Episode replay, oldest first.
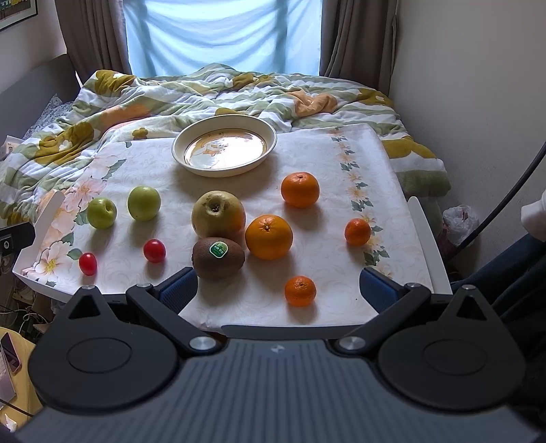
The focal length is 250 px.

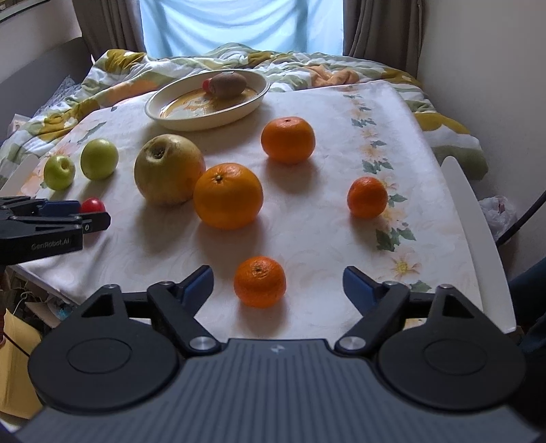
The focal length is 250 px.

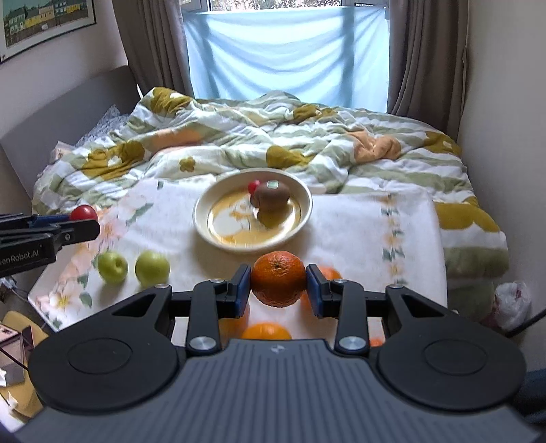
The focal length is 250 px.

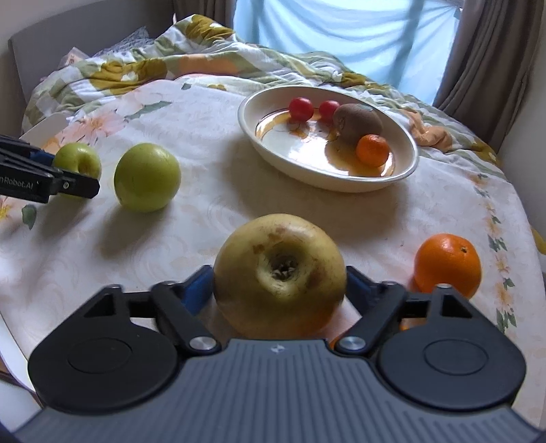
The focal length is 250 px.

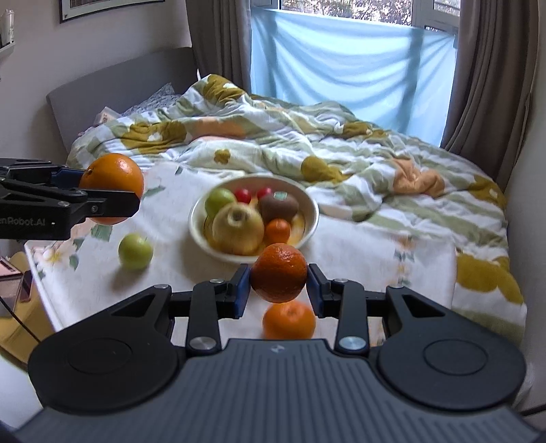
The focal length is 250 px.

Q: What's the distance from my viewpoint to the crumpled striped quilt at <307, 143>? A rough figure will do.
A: That's 0.91 m.
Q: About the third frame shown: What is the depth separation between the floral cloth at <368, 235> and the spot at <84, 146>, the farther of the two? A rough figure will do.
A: Around 0.56 m deeper.
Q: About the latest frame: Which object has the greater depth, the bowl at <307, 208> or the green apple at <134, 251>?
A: The bowl is further away.
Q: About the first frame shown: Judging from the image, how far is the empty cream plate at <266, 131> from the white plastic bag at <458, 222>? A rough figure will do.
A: It comes to 0.68 m.
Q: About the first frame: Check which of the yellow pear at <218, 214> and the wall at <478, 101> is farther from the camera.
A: The more distant is the wall.
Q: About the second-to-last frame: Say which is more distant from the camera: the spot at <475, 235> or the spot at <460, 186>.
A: Farther: the spot at <460, 186>
